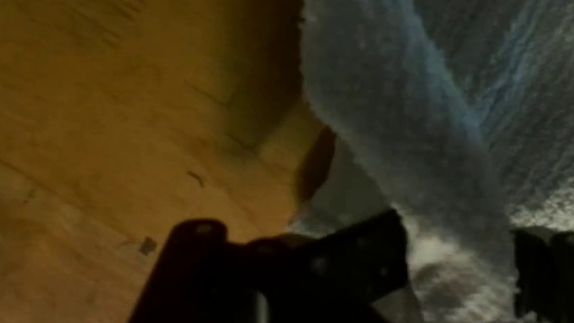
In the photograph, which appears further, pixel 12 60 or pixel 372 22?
pixel 12 60

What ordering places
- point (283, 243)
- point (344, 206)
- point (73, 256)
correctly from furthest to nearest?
point (73, 256), point (344, 206), point (283, 243)

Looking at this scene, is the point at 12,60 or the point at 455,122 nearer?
the point at 455,122

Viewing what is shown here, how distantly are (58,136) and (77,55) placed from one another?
0.088ft

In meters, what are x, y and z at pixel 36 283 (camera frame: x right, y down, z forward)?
(-0.085, 0.042, 0.180)

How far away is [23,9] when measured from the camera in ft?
0.511

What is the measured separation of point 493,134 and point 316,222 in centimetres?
5.9

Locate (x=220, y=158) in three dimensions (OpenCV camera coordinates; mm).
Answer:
(-21, -1, 166)

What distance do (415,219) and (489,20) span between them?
0.061 meters

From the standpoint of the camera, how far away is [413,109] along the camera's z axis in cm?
13.9

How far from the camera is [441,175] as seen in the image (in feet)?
0.460

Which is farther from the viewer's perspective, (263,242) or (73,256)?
(73,256)

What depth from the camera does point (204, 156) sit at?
166 millimetres

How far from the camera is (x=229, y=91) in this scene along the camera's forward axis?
0.524ft

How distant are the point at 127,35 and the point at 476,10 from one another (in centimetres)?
10.4

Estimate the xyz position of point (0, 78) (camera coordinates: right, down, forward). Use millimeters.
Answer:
(-88, -26, 162)

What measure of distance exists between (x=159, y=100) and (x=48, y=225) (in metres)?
0.058

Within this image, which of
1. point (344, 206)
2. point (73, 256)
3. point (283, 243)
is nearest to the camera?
point (283, 243)

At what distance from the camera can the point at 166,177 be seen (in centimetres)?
16.8

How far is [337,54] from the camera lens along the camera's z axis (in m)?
0.139

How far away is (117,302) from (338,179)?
0.294ft

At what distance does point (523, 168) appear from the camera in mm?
151

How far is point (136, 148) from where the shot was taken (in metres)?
0.166
